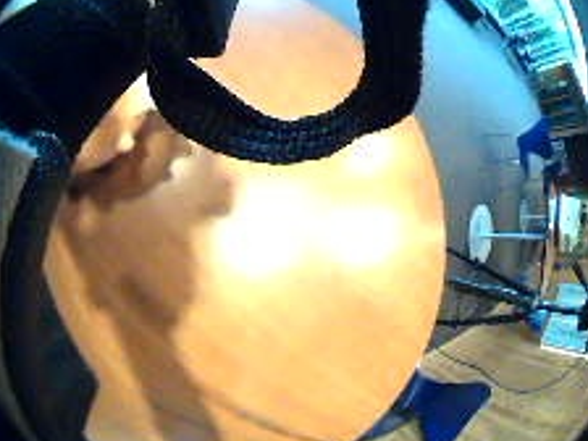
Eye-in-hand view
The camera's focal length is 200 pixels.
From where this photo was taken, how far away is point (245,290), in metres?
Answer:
0.160 m
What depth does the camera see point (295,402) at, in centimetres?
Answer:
17.0 cm
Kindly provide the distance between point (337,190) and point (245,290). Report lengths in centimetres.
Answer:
12.3 cm
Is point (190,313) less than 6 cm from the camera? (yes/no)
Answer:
no
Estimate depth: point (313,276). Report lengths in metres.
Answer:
0.176 m
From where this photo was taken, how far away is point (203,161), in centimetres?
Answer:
15.3 cm
